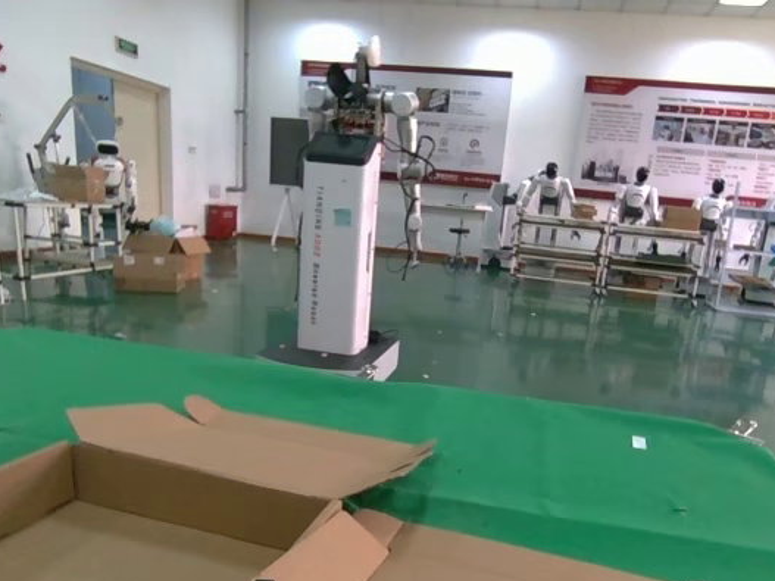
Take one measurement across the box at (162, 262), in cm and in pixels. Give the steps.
Actual size: about 76.2 cm
Endpoints: (113, 260), (203, 265)
Size in pixels = sqrt((203 - 113)^2 + (265 - 260)^2) = 90 px
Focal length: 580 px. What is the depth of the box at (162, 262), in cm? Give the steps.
Depth = focal length * actual size / size in pixels = 580 * 76.2 / 90 = 491.1 cm
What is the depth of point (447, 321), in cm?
447.3
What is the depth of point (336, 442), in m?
0.640
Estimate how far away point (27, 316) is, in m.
3.829
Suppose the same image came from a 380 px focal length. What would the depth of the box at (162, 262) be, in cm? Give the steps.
Depth = focal length * actual size / size in pixels = 380 * 76.2 / 90 = 321.7 cm
